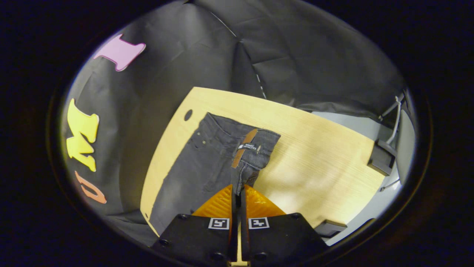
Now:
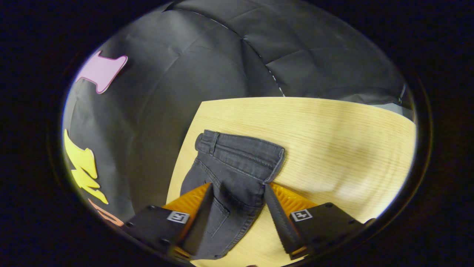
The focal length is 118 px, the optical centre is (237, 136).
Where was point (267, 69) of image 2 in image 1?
[252, 69]
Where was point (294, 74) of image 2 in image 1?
[276, 76]
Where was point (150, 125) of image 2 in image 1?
[151, 100]
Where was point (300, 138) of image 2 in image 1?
[242, 116]
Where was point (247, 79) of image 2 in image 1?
[232, 74]
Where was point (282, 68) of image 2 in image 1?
[266, 69]
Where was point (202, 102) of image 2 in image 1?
[194, 87]
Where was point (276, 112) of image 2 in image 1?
[235, 101]
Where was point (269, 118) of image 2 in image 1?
[230, 104]
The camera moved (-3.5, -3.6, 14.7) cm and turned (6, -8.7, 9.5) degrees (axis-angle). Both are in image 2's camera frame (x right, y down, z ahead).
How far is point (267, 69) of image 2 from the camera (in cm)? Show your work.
In image 1: (252, 69)
Lens distortion: too large to triangulate
Depth by eye ≈ 55.8 cm
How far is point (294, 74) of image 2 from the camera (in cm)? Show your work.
In image 1: (276, 76)
Lens distortion: too large to triangulate
Depth by eye ≈ 52.4 cm
